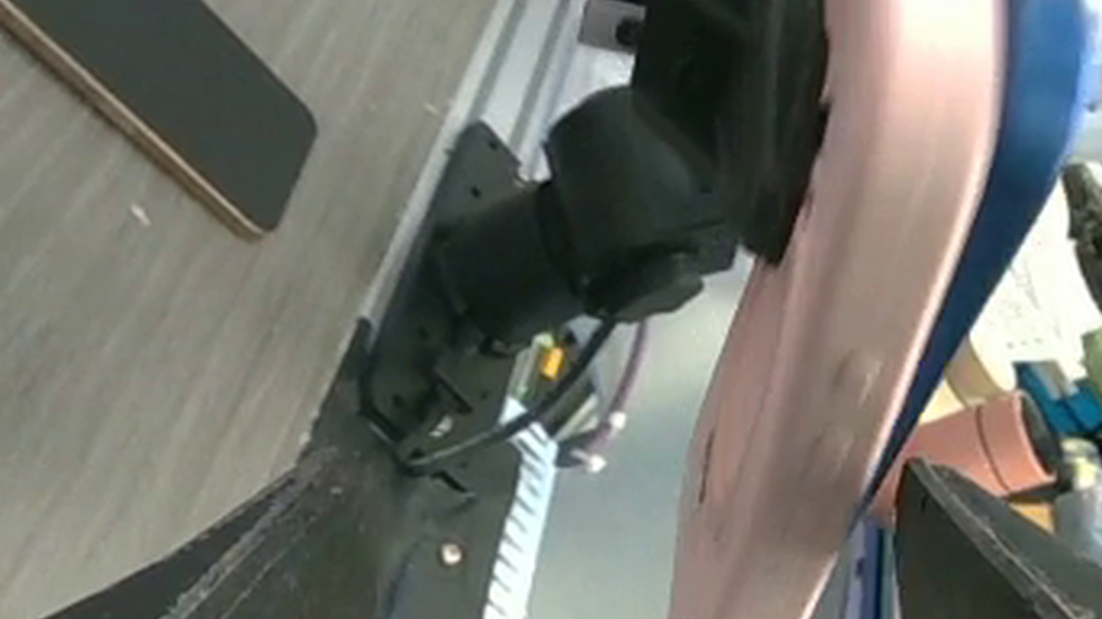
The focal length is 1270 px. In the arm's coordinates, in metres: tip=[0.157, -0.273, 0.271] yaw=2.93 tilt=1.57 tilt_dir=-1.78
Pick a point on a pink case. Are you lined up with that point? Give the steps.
Pink case: pixel (829, 340)
Going straight down, the gripper lands at: (635, 471)
Gap right in the image: about -0.012 m, ignoring height (the point only appears right of the landing spot because of the viewpoint)
Gap up in the image: about -0.003 m
Image right, in the arm's axes = (cos(yaw), sin(yaw)) = (cos(2.93), sin(2.93)) = (-0.978, 0.210)
Image up, in the arm's axes = (-sin(yaw), cos(yaw)) = (-0.210, -0.978)
Move = gap right * image right + gap up * image up = -0.012 * (-0.978, 0.210) + (-0.003) * (-0.210, -0.978) = (0.012, 0.000) m
Target = tip + move = (0.157, -0.273) + (0.012, 0.000) = (0.169, -0.273) m
Distance to move = sqrt(0.012^2 + 0.000^2) = 0.012 m
Lined up (within 0.02 m)? 0.012 < 0.02, so yes
